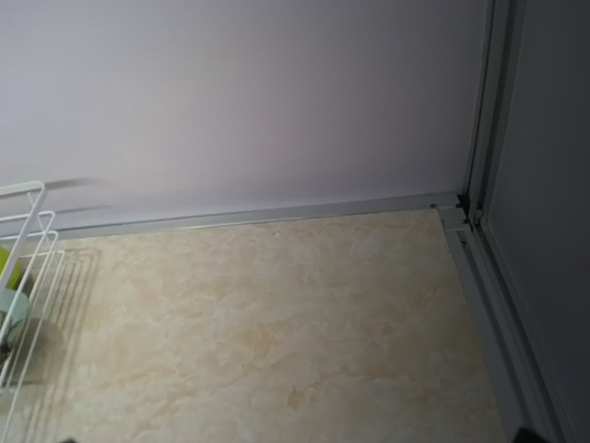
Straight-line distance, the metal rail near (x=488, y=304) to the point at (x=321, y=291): 0.177 meters.
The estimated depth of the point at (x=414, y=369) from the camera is 0.411 meters.
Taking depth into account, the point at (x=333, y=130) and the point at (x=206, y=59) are 0.165 meters apart.
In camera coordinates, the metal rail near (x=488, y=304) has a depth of 0.464 meters.
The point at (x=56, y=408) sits 0.413 meters from the camera.
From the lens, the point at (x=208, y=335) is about 0.463 meters away.
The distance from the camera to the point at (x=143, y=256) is 0.556 meters.
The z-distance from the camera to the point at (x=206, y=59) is 0.476 meters.
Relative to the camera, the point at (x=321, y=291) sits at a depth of 0.489 meters.
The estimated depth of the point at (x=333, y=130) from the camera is 0.539 meters.
